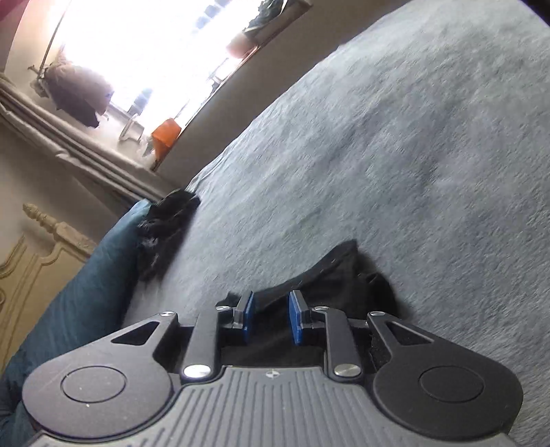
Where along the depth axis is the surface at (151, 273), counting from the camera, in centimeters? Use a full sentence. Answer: Relative to the camera, the surface at (151, 273) sits at a depth of 63.2 centimeters.
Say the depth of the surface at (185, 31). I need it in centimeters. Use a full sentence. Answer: Relative to the camera, the surface at (185, 31) sits at a depth of 139.7 centimeters.
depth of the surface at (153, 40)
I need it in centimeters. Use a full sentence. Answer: The range from the camera to the surface at (153, 40) is 141.5 centimeters.
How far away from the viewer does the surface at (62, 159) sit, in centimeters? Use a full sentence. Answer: The surface at (62, 159) is at a depth of 112.6 centimeters.
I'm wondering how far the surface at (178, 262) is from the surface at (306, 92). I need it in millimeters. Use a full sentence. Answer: The straight-line distance between the surface at (306, 92) and the surface at (178, 262) is 442 millimeters.
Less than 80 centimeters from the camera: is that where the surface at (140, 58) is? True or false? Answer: False
